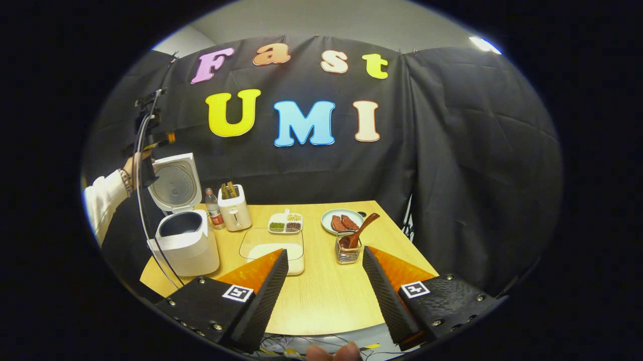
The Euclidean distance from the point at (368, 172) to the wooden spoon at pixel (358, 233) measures 0.581 m.
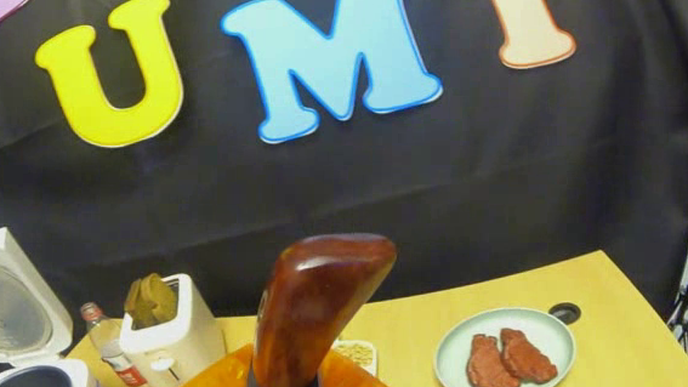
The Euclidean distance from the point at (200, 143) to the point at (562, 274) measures 0.714 m.
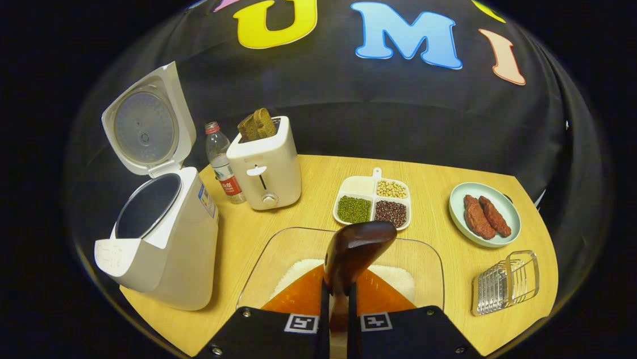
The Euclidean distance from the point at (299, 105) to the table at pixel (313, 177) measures 0.270 m.
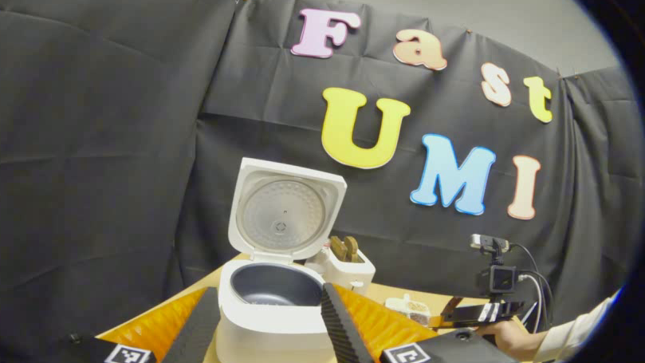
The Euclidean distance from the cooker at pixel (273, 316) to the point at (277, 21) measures 1.353 m.
